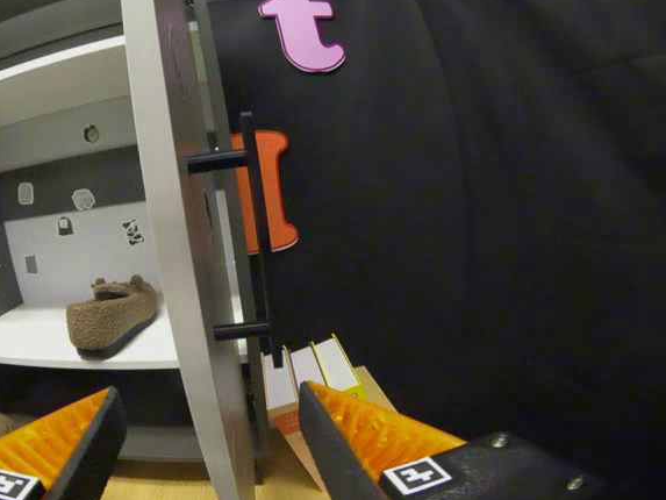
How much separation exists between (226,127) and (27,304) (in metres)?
0.656

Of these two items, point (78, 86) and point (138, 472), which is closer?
point (78, 86)

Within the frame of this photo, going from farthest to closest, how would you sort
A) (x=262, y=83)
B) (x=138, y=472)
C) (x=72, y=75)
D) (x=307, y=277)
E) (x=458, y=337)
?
(x=458, y=337), (x=307, y=277), (x=262, y=83), (x=138, y=472), (x=72, y=75)

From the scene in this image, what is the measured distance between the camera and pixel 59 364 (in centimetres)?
39.1

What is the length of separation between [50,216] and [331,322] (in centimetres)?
73.7

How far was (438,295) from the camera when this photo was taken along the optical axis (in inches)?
39.71

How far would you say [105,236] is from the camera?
629 mm

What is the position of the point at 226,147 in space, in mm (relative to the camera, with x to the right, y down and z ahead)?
(-110, -124, 366)

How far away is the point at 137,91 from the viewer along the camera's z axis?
4.91 inches

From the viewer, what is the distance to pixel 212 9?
720 millimetres

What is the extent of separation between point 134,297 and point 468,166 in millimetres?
878

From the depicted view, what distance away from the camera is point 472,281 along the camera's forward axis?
1.011 m

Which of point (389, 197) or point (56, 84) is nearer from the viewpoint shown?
point (56, 84)

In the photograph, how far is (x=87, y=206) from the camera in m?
0.605

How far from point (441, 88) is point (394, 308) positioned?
2.199ft

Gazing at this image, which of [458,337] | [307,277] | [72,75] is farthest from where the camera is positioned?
[458,337]

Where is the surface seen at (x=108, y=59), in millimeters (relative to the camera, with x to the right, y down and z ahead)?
(-288, -302, 376)

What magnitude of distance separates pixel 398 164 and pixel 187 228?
0.834 metres

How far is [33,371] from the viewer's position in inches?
23.14

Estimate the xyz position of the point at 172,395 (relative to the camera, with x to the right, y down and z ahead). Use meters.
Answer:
(-0.288, 0.336, 0.630)

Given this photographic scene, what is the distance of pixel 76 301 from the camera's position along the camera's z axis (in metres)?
0.640

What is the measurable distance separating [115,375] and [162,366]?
1.204 ft

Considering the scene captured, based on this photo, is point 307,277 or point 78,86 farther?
point 307,277
